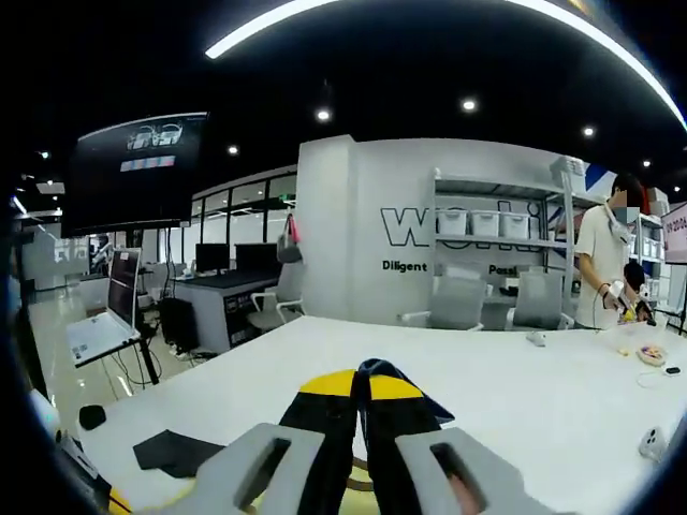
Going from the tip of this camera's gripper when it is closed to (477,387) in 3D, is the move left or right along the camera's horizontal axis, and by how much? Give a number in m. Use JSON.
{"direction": "right", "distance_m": 0.315}

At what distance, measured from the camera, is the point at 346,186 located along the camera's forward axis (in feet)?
8.484

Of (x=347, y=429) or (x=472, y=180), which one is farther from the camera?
(x=472, y=180)

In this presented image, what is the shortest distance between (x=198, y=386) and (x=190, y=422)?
6.01 inches

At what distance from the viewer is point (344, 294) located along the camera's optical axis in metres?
2.692

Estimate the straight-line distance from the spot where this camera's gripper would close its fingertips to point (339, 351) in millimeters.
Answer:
692

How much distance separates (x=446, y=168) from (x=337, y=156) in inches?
53.67

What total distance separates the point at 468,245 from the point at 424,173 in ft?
3.375

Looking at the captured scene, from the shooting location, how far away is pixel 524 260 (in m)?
2.229

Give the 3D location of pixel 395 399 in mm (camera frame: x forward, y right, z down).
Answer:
(79, 15, 52)

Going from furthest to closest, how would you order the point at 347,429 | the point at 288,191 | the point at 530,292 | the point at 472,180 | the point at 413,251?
the point at 288,191 → the point at 413,251 → the point at 472,180 → the point at 530,292 → the point at 347,429

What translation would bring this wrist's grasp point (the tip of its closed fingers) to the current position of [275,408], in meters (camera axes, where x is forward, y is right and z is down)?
(0.300, -0.200, 0.267)

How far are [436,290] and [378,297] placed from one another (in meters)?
0.963

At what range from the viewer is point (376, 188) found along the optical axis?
2.718 meters

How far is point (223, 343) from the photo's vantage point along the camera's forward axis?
1926mm

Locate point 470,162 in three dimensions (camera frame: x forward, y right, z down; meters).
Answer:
(2.376, 1.427, -1.339)

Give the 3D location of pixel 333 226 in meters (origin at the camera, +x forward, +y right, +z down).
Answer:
(2.674, -0.284, -0.501)

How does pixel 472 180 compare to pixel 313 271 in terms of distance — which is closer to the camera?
pixel 472 180

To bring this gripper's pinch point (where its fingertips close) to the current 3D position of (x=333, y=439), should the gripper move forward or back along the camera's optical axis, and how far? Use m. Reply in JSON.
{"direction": "back", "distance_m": 0.072}

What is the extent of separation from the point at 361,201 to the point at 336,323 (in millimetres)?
2022

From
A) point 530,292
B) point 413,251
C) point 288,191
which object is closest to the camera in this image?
point 530,292

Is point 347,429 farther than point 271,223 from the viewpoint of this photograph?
No

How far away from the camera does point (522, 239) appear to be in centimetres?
168.8

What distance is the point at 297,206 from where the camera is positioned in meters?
2.762

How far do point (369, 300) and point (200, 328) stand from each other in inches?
80.94

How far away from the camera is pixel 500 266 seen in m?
2.332

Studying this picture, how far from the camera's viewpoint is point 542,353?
604 mm
